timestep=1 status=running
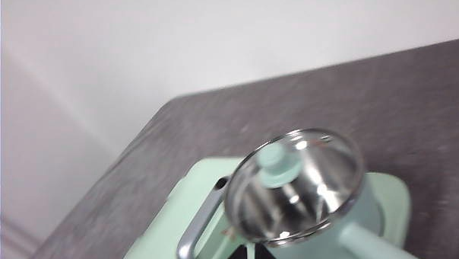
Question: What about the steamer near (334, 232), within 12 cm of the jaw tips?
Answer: Nope.

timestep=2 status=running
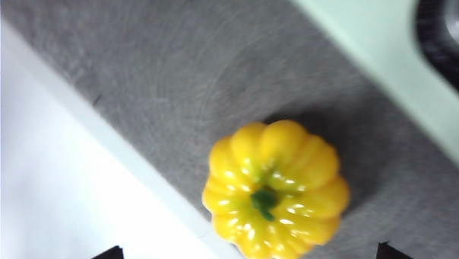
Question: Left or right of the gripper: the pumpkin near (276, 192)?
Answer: Right.

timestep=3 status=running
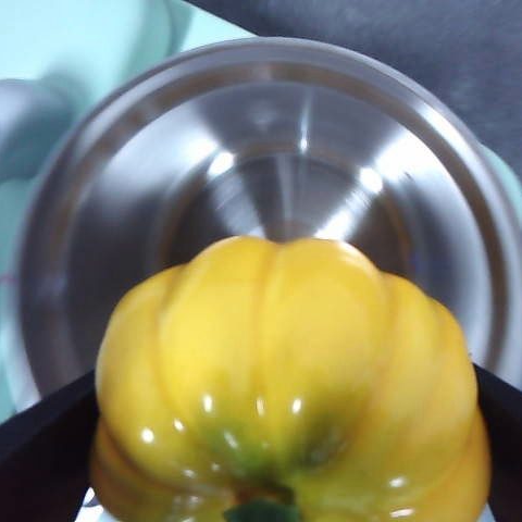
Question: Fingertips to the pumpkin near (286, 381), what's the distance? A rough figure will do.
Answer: 5 cm.

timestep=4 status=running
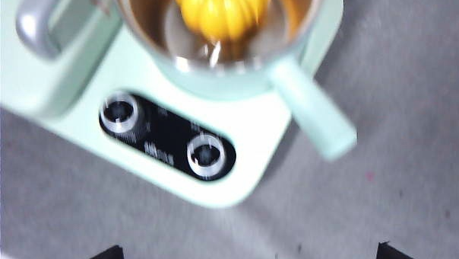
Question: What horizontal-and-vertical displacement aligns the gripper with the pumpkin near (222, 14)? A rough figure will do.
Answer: 2 cm left, 9 cm up.

